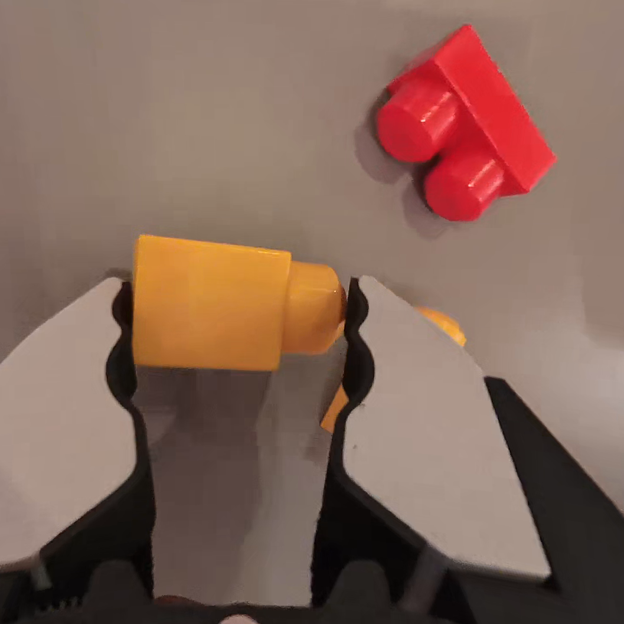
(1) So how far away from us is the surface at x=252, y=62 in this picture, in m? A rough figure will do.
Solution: 0.17m
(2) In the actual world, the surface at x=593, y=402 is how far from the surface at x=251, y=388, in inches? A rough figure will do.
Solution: 7in
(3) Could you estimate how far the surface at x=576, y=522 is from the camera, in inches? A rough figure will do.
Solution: 3in
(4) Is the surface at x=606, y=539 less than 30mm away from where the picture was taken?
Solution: No
